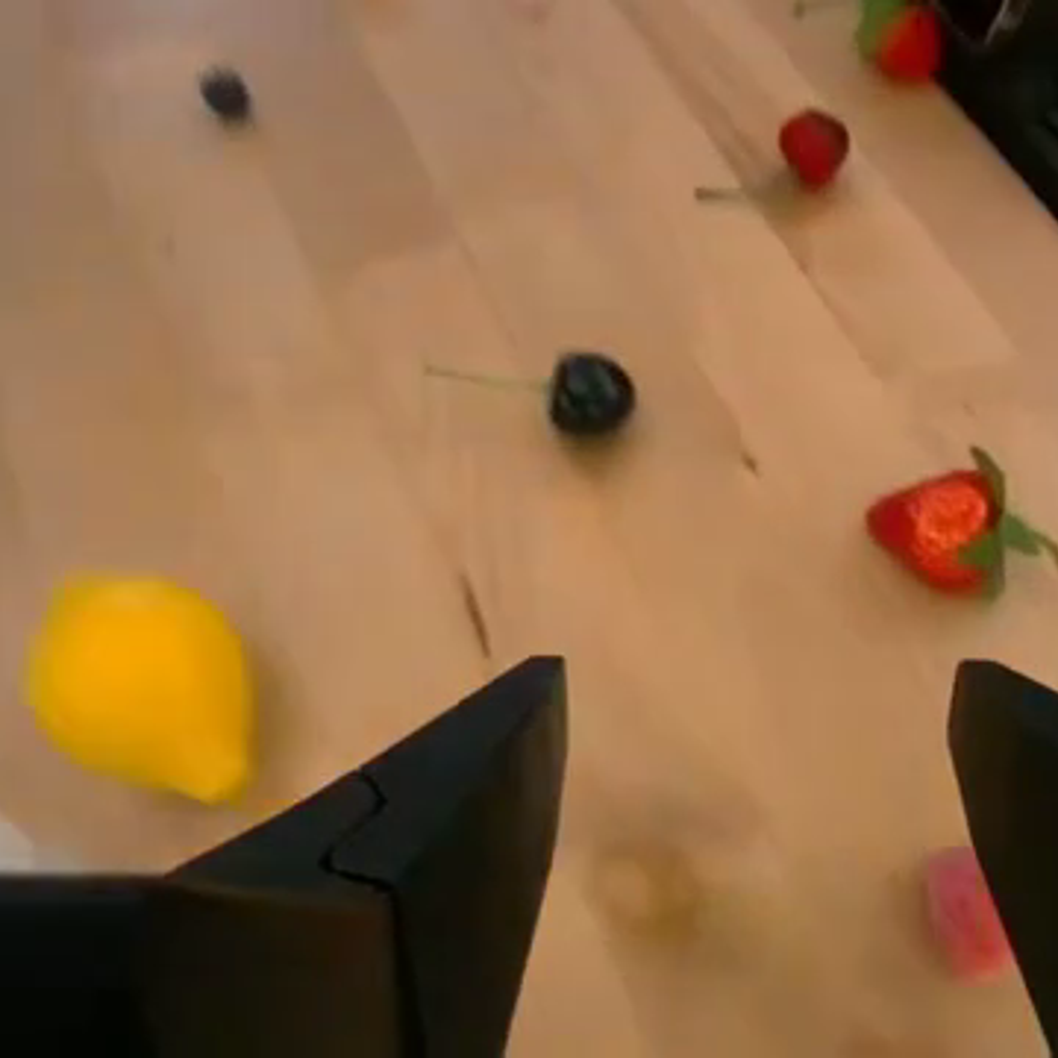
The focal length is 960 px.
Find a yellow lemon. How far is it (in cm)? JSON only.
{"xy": [139, 692], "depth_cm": 19.6}
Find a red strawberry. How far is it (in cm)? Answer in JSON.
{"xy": [944, 524], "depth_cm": 24.5}
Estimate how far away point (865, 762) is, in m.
0.237
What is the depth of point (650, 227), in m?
0.310
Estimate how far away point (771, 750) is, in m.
0.236
